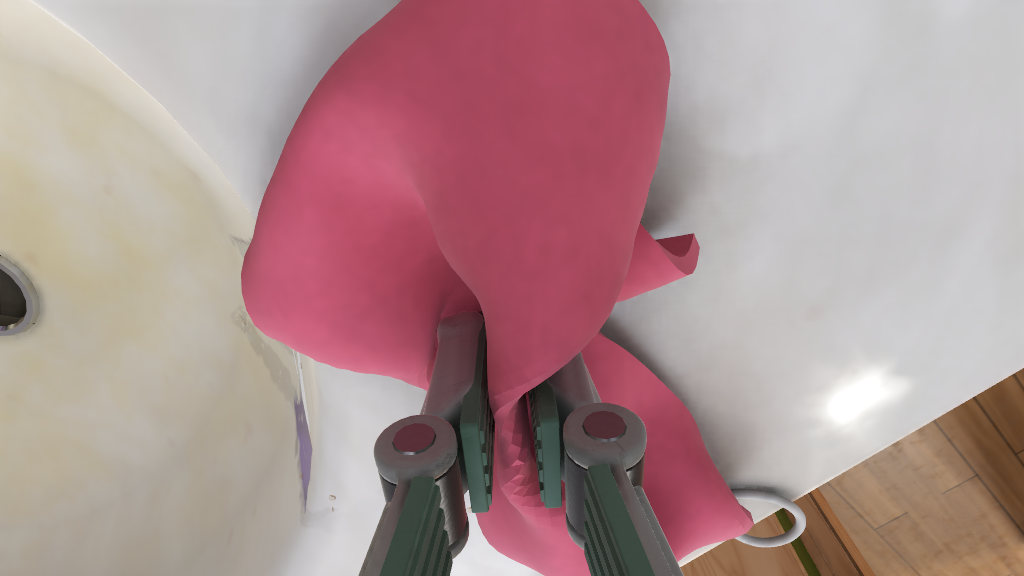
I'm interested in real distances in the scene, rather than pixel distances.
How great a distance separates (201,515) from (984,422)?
1571 millimetres

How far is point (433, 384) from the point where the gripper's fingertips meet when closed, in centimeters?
2.5

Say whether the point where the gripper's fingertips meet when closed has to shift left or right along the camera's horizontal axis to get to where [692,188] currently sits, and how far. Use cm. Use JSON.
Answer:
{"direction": "right", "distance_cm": 4.6}

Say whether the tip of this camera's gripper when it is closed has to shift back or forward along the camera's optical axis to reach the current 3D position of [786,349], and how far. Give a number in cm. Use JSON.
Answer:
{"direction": "forward", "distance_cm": 2.8}

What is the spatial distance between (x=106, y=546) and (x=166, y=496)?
0.176 feet

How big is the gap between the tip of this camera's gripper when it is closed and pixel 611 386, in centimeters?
3.3

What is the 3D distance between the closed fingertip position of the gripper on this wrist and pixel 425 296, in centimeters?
2.9

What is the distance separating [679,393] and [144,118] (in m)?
0.221

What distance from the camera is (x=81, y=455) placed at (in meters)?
0.318

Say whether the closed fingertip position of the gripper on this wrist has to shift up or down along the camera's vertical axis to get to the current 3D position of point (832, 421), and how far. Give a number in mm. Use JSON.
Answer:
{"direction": "down", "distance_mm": 20}

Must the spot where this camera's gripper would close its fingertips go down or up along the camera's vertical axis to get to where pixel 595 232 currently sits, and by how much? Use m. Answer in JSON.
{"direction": "up", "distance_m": 0.032}

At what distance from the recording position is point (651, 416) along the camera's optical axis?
6.32 inches

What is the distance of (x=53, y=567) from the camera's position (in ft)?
1.047

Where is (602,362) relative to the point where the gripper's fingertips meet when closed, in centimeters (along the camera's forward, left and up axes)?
(1.5, -2.5, 0.2)

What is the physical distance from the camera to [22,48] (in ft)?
0.656

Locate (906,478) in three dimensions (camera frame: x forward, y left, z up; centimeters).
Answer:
(132.0, -94.9, -45.8)

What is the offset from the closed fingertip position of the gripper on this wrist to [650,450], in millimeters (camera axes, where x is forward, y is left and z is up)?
(26, -41, -25)

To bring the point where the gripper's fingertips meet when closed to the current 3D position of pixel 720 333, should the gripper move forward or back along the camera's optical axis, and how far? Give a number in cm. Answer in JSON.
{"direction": "forward", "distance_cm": 2.5}

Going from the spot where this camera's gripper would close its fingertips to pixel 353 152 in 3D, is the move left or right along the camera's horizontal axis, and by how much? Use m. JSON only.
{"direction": "left", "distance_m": 0.031}

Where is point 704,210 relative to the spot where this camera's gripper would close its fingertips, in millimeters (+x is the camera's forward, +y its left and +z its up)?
(7, -50, 43)
